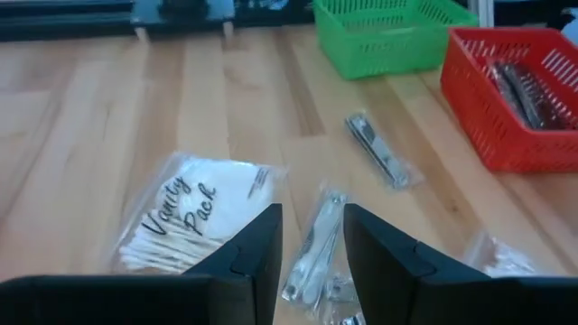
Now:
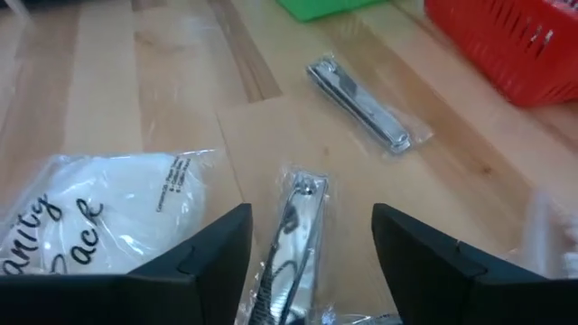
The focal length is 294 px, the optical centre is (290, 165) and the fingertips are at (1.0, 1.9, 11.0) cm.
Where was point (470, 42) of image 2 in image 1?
[465, 117]
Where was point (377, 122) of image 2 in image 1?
[386, 164]
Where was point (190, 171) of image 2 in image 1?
[268, 177]
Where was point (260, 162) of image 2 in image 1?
[306, 178]
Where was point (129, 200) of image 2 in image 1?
[231, 189]
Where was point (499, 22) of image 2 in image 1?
[483, 109]
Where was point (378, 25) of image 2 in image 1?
[402, 91]
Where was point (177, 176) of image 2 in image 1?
[261, 179]
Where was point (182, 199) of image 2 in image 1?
[263, 193]
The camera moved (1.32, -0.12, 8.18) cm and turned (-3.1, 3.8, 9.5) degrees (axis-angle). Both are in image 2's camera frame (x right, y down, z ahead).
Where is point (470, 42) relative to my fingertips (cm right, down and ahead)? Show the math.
Same point in image 1: (465, 117)
Lens distortion: small
With the camera's turn undone = (465, 117) rotated by (3.1, -3.8, -9.5) degrees = (430, 76)
Shift in x = 430 - 470 = -40 px
Pixels from centre = 430 - 290 = 140 px
Depth = (focal length * move right - pixels from centre * move ahead) / shift = (294 * 1.32 - 140 * 8.18) / (-40) = (388.08 - 1145.2) / (-40) = -757.12 / (-40) = 18.9 cm
Right of the camera ~ 11.7 cm
Down from the camera ~ -8.0 cm
Offset = (right, down, depth) - fingertips = (11.7, -8.0, 18.9) - (1.0, 1.9, 11.0) = (10.7, -9.9, 7.9) cm
If I closed now, would that point be between the fingertips? no
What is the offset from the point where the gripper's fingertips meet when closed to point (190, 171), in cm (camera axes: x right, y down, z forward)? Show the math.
Same point in image 1: (268, 177)
Lens distortion: small
With the camera's turn undone = (268, 177) rotated by (3.1, -3.8, -9.5) degrees = (249, 166)
Shift in x = 249 - 190 = 59 px
Pixels from centre = 249 - 290 = -41 px
Depth = (focal length * move right - pixels from centre * move ahead) / shift = (294 * 1.32 - (-41) * 8.18) / 59 = (388.08 - (-335.38)) / 59 = 723.46 / 59 = 12.3 cm
Right of the camera = (x - centre x) * depth / focal length = (190 - 290) * 12.3 / 294 = -4.2 cm
Down from the camera = (y - centre y) * depth / focal length = (171 - 165) * 12.3 / 294 = 0.3 cm
Offset = (right, down, depth) - fingertips = (-4.2, 0.3, 12.3) - (1.0, 1.9, 11.0) = (-5.2, -1.6, 1.3) cm
If I closed now, would that point be between the fingertips? no
